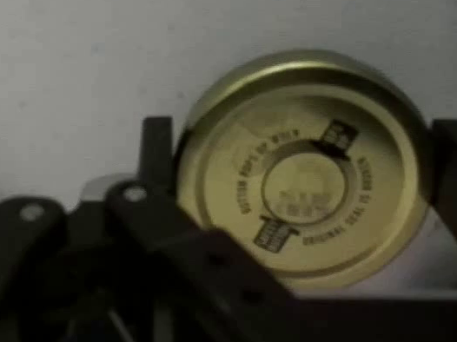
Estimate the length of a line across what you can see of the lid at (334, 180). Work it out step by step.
Physical size ≈ 6.8 cm
Opposite edges: (208, 90), (413, 237)
Size in the image = √((413 − 208)² + (237 − 90)²) = 252 px
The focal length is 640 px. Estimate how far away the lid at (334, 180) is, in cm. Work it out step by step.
Distance = focal length × physical size / size in the image = 640 × 6.8 / 252 = 17.3 cm
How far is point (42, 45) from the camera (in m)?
0.175
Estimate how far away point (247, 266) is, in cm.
9.3
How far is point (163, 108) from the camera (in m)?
0.181
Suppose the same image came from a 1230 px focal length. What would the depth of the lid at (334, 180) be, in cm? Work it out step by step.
Distance = focal length × physical size / size in the image = 1230 × 6.8 / 252 = 33.2 cm
